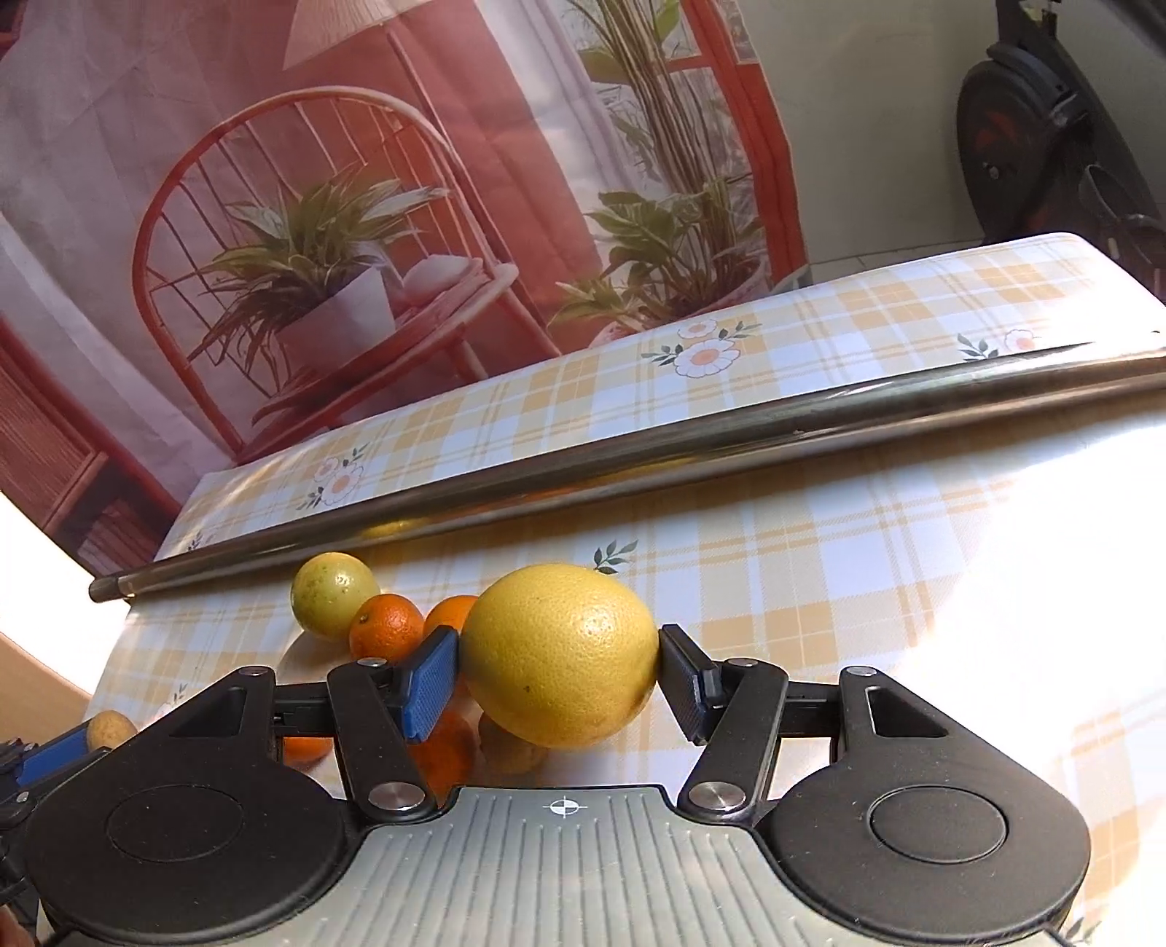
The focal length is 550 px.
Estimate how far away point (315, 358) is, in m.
0.587
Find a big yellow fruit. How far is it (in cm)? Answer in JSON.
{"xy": [560, 645], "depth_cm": 12.5}
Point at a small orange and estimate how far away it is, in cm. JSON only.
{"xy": [386, 626], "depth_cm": 22.8}
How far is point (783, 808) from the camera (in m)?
0.051
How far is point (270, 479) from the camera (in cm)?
45.3
